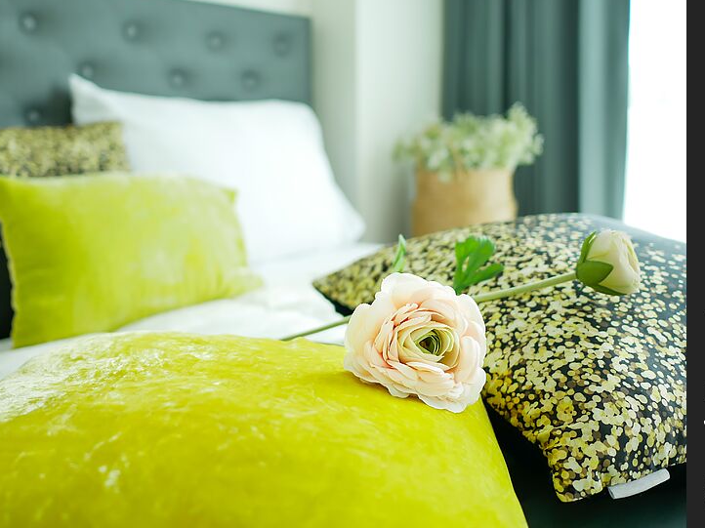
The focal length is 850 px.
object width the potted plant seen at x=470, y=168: 0.3 m
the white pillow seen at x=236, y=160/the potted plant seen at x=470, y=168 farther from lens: The potted plant
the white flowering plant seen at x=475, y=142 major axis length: 0.3 m
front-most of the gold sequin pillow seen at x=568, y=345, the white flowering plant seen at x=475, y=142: The gold sequin pillow
